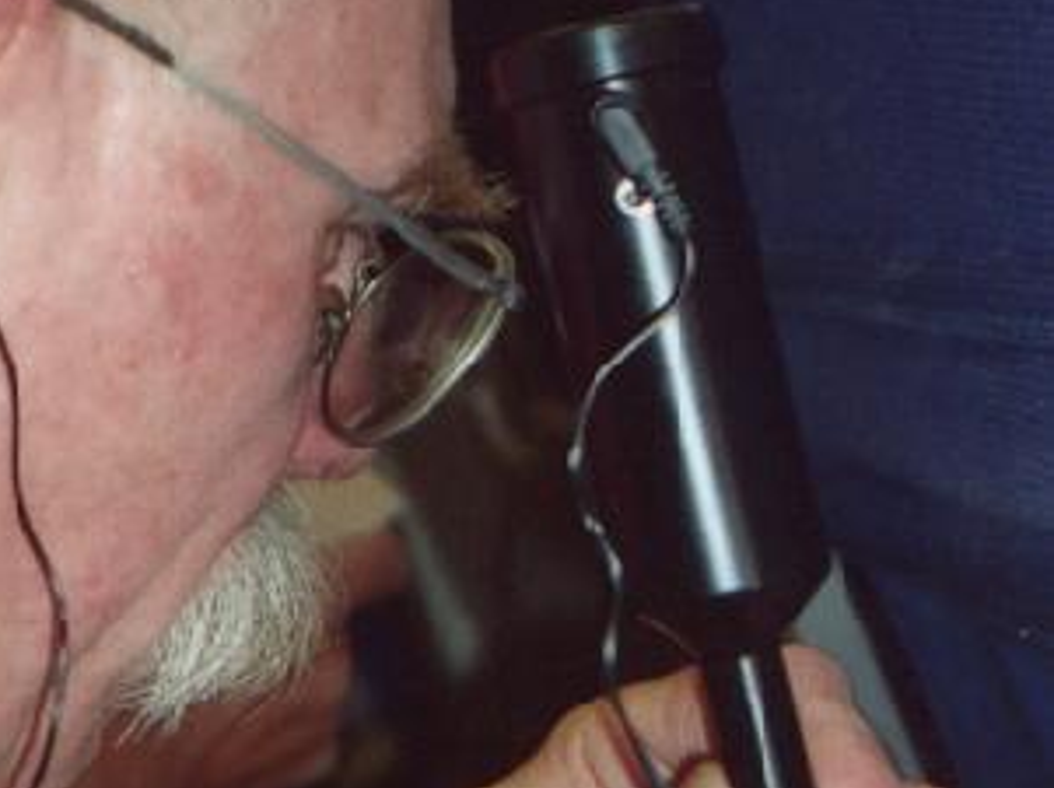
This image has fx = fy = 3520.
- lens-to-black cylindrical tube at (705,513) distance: 54 centimeters
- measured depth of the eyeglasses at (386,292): 61 centimeters
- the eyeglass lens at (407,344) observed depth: 63 centimeters
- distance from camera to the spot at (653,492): 54 centimeters
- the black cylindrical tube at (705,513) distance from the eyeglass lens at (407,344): 11 centimeters
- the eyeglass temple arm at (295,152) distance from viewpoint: 56 centimeters
